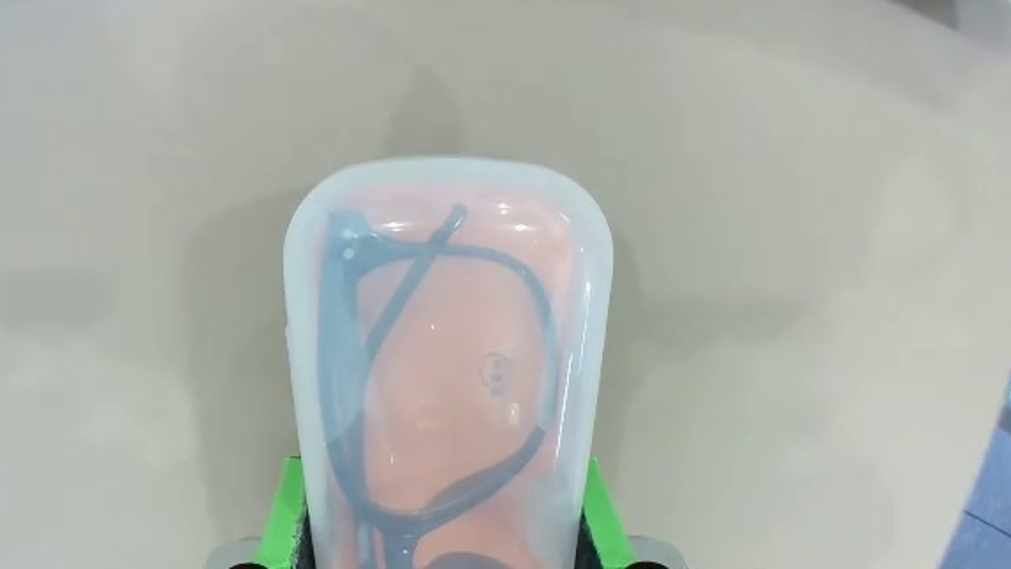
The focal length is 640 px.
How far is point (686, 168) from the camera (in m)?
0.164
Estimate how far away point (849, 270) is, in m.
0.181
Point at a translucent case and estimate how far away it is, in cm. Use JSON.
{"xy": [446, 282], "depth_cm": 11.1}
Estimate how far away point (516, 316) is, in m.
0.113
